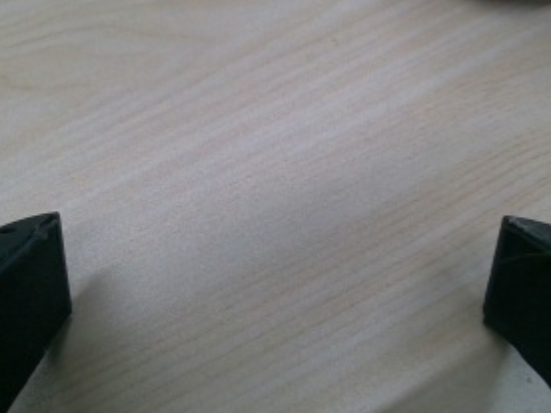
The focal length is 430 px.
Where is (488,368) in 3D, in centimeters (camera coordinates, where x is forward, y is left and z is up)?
(10.0, -4.7, -3.6)

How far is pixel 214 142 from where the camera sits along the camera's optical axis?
0.400 feet

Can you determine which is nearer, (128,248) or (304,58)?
(128,248)

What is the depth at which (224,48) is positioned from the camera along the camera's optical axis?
0.453ft

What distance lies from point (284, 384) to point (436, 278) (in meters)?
0.04

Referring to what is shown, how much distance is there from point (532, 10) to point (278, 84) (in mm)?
92

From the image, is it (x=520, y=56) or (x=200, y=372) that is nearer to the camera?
(x=200, y=372)

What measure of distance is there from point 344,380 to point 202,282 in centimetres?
3.9

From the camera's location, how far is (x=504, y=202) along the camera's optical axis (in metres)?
0.12

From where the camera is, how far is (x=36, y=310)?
0.239ft

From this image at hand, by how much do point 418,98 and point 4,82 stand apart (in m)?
0.13

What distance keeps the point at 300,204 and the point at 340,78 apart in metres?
0.04

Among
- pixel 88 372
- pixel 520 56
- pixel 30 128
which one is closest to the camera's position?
pixel 88 372

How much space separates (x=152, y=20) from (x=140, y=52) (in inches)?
0.57

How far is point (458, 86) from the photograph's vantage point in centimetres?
13.6

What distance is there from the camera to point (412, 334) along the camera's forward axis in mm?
102

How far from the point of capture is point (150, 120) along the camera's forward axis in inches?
4.88

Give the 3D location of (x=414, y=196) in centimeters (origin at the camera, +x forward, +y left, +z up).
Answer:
(11.8, -3.6, 0.3)

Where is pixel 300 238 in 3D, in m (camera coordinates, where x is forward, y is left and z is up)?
(0.111, -0.006, -0.008)

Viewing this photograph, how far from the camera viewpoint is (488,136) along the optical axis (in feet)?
0.42

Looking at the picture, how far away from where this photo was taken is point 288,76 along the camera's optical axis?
0.440 feet

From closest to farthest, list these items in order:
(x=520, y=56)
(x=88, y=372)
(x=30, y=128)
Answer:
(x=88, y=372) < (x=30, y=128) < (x=520, y=56)

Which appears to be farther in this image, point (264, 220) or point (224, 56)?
point (224, 56)
